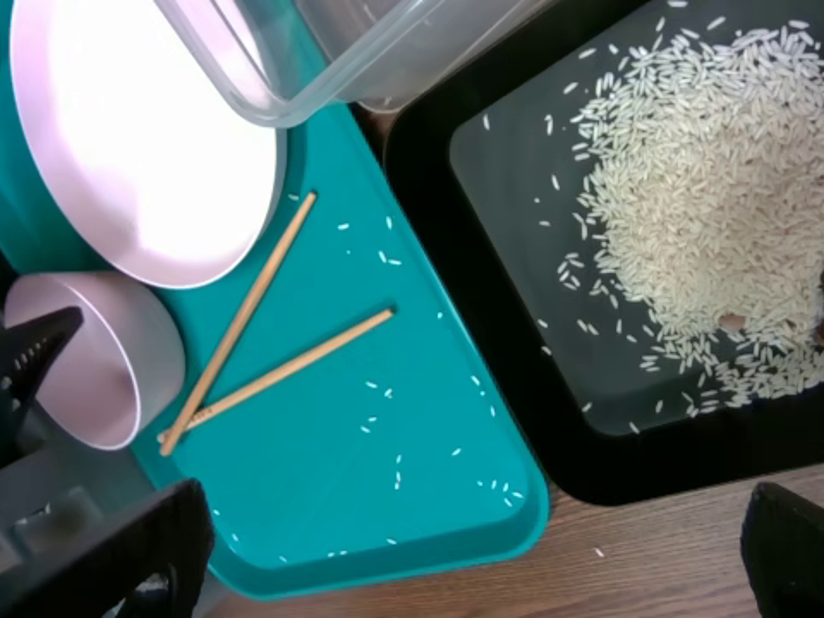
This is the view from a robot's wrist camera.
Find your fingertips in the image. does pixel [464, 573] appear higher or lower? lower
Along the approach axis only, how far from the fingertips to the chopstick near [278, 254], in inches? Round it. 9
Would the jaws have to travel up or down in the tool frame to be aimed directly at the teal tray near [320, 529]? down
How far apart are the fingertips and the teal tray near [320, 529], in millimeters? 320
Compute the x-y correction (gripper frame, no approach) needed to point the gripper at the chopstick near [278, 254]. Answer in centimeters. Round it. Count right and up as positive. (-11, -3)
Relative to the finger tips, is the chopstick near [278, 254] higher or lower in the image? higher
